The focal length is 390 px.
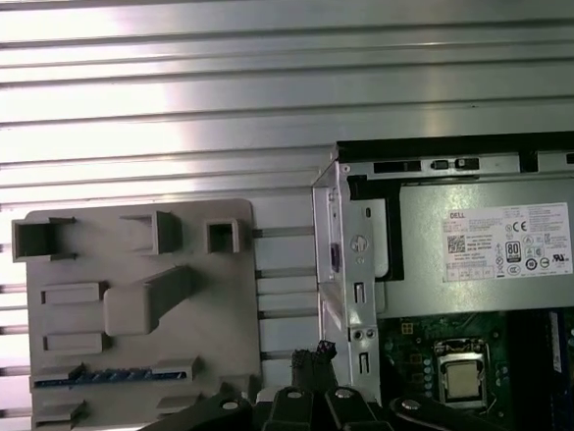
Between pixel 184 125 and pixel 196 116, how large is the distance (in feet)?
0.048

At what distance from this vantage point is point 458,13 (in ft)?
1.285

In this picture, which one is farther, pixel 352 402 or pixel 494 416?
pixel 494 416

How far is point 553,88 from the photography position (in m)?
0.392

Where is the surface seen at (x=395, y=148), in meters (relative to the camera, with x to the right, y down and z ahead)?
(0.060, -0.037, 0.215)

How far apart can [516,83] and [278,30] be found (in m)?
0.248

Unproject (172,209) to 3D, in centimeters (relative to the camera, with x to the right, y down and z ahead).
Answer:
(-11.1, -0.6, 37.5)

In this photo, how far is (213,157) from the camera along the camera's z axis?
38.2cm

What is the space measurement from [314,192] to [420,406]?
27.6 cm

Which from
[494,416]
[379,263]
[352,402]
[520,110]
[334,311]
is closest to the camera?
[352,402]

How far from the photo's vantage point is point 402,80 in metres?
0.389

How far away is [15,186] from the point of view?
379 mm

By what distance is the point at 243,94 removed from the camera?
38.5 cm

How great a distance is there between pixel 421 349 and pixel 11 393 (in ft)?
1.297

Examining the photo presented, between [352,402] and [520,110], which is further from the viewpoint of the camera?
[520,110]

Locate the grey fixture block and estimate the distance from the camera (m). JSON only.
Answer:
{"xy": [224, 318], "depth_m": 0.372}

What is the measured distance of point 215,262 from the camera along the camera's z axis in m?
0.373

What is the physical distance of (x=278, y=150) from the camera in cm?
38.4
